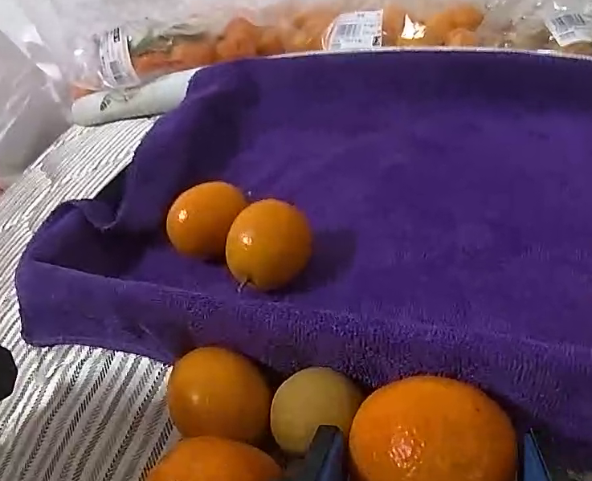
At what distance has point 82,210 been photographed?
224 mm

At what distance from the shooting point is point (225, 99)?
303mm

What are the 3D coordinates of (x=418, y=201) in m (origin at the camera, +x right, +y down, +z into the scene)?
(0.053, -0.017, 0.212)

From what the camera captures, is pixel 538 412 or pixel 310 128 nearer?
pixel 538 412

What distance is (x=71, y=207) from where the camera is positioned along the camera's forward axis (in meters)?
0.23

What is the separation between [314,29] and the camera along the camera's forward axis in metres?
0.40

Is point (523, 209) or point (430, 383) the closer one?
point (430, 383)

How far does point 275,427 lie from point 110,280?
3.33 inches

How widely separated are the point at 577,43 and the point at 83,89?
16.66 inches

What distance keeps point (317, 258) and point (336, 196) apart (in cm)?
4.2

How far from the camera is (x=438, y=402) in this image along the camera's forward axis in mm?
101

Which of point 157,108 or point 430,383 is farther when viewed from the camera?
point 157,108

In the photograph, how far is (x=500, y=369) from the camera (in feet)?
0.35

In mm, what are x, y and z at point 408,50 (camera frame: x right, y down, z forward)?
(61, -115, 276)

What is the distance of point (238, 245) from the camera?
183 mm

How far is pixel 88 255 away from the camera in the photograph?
0.22 m

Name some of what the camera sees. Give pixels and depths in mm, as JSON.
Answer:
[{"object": "purple terry towel", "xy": [463, 186], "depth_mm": 212}, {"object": "pale yellow fruit", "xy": [312, 407], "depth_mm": 126}]

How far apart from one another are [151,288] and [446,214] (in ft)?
0.40
